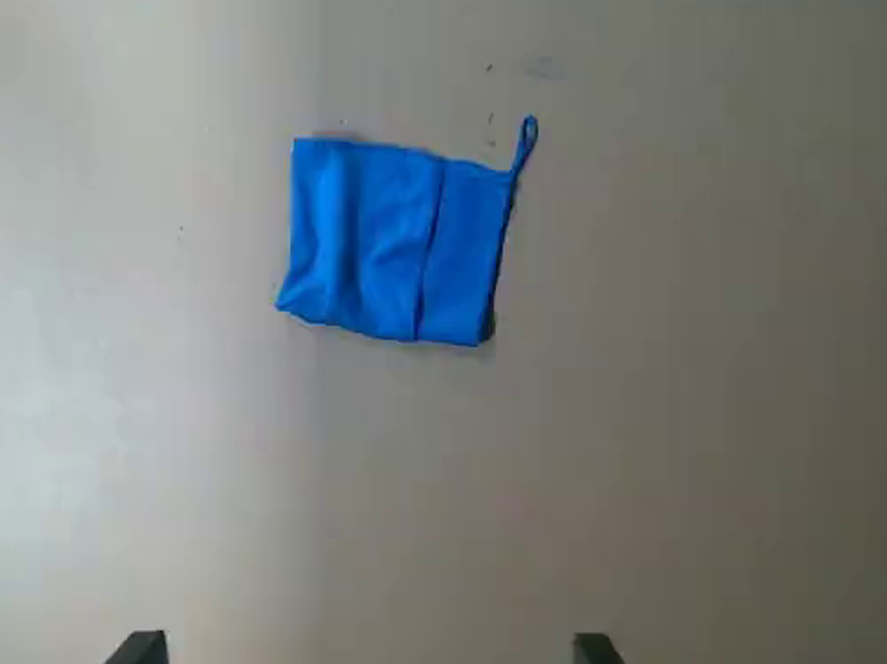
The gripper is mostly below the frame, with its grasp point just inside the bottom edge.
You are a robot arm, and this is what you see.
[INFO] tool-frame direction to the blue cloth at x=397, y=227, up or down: up
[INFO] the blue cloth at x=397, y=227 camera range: 54.8 centimetres
